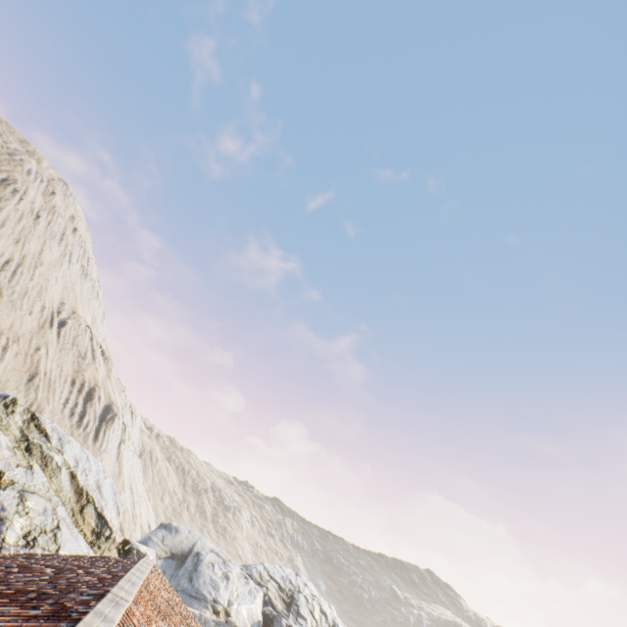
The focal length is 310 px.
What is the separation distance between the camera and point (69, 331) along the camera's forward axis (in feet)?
151

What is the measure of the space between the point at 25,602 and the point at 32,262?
54.7 meters

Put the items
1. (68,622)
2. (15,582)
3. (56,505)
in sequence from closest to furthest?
1. (68,622)
2. (15,582)
3. (56,505)

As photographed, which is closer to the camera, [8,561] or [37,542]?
[8,561]

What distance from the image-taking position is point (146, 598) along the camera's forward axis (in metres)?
7.67

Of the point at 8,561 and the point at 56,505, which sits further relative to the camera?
the point at 56,505

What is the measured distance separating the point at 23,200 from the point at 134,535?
49.6 metres

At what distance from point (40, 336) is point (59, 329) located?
517 cm

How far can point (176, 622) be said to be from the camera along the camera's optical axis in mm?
8625

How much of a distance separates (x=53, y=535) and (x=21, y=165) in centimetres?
6421

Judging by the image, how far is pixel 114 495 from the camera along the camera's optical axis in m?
18.5

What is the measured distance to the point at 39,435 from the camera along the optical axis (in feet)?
51.6

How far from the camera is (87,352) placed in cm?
4775

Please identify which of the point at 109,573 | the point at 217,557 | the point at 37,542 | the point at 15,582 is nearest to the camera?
the point at 15,582

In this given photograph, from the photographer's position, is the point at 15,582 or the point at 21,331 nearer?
the point at 15,582

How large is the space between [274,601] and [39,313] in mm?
43629

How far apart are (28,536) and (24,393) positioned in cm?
2806

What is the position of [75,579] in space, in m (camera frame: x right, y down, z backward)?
(-5.42, 6.07, -7.15)

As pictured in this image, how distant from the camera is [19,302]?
38594 mm

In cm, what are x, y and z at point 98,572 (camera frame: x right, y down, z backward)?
(-564, 680, -823)

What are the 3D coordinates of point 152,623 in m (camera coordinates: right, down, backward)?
(-3.39, 6.53, -6.60)

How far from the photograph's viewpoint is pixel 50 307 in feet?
147

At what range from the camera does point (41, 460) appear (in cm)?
1505
